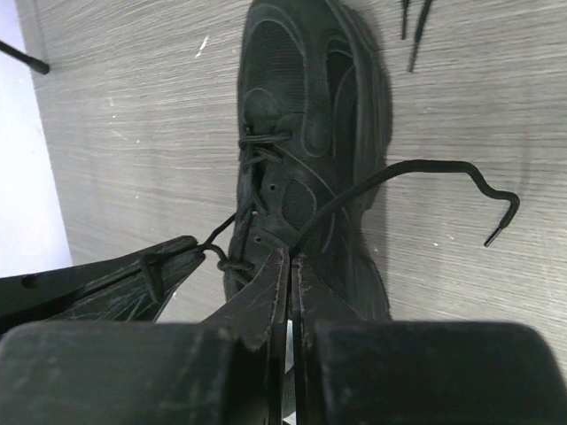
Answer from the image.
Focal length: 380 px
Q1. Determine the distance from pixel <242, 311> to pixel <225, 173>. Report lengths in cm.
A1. 29.3 cm

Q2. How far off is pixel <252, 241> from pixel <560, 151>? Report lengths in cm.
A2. 17.0 cm

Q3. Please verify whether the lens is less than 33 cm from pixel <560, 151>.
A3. yes

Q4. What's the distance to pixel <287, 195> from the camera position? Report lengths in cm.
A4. 21.5 cm

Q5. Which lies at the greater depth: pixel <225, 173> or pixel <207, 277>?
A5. pixel <207, 277>

